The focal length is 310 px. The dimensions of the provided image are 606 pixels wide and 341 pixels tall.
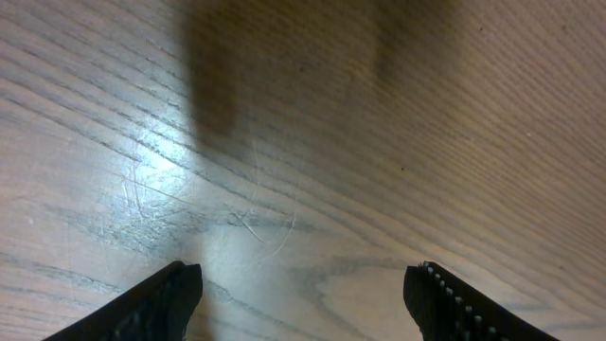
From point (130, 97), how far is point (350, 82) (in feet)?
0.310

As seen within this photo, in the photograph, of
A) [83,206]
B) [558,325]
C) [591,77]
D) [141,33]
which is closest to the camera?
[141,33]

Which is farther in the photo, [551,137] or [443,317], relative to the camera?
[551,137]

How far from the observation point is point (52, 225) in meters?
0.141

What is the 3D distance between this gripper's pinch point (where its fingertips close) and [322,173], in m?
0.070

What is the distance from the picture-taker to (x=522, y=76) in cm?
15.6

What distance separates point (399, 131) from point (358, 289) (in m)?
0.105

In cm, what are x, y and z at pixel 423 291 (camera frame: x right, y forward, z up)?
(3.7, 9.4, -3.7)

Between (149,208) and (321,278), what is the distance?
105 millimetres

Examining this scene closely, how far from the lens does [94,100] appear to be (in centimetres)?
12.3

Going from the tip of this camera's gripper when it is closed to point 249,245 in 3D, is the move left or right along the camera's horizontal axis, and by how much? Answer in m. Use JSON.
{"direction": "left", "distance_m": 0.029}

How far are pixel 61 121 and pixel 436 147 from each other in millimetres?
174

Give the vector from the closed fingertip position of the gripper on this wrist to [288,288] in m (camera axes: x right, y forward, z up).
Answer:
(-0.009, 0.089, -0.036)

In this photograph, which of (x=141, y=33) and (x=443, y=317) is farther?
(x=141, y=33)

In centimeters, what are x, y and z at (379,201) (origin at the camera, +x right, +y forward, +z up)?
(4.1, 17.1, -1.7)

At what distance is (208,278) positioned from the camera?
0.557 ft

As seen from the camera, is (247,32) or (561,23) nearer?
(247,32)

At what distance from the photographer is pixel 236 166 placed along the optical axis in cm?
14.6

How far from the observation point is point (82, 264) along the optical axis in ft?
0.499

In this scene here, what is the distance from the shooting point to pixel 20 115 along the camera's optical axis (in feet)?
0.395

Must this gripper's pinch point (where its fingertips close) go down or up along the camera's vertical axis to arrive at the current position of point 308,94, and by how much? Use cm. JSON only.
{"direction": "up", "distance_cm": 6.8}

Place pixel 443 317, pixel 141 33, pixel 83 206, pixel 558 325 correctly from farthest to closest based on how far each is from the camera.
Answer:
pixel 558 325, pixel 83 206, pixel 141 33, pixel 443 317

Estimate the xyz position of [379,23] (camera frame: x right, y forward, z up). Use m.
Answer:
(0.032, 0.132, 0.064)

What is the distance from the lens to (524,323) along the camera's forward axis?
6.1cm

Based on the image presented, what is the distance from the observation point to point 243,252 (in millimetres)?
167

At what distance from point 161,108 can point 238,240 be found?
76 millimetres

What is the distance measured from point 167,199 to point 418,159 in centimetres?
12.9
